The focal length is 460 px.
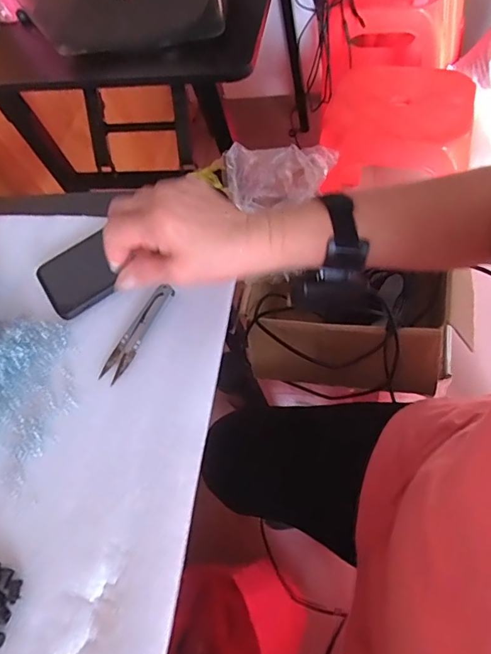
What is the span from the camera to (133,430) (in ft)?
1.339

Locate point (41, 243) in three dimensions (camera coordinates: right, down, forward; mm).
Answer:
(-217, -94, 528)

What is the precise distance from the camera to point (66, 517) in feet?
1.264

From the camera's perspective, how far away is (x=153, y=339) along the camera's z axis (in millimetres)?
437

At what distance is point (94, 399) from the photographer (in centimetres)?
42.6

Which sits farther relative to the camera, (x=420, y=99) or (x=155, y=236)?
(x=420, y=99)

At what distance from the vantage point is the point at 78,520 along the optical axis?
383 millimetres

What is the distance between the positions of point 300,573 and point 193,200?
26.63 inches

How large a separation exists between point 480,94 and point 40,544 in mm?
1912

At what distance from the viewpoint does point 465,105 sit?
3.125 ft

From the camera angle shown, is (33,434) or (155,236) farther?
(33,434)

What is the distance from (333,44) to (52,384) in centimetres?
124.6

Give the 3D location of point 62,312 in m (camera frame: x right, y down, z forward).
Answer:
(-0.174, -0.017, 0.475)

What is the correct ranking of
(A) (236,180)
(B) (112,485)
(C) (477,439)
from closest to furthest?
(C) (477,439), (B) (112,485), (A) (236,180)

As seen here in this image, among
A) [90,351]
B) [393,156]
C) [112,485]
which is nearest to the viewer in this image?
[112,485]

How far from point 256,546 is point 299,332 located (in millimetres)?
581

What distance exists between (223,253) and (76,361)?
0.185 meters

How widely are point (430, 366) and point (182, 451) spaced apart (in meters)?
0.366

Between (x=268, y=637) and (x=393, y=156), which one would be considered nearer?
(x=268, y=637)

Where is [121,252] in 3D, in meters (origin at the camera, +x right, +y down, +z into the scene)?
(-0.094, -0.060, 0.370)

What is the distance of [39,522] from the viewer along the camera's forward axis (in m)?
0.387

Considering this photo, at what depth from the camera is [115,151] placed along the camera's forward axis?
147.2 centimetres

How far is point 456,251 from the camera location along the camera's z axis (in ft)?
1.270
